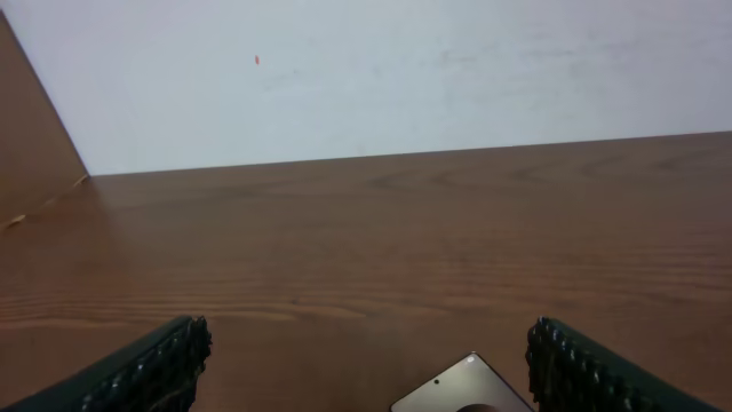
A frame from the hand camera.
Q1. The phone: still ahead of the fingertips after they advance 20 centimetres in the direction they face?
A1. No.

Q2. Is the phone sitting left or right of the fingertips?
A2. Right.

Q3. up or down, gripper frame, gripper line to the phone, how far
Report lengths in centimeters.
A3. 14.4 centimetres down.

